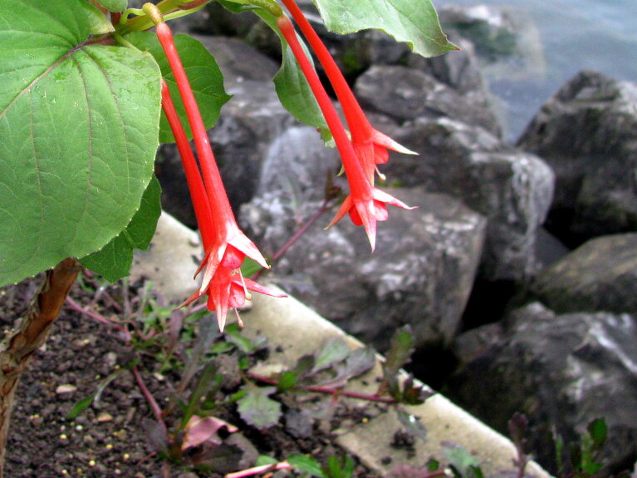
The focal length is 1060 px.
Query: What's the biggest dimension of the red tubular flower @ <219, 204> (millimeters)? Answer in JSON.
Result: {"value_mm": 85}
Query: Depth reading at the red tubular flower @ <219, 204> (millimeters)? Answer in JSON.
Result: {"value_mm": 358}
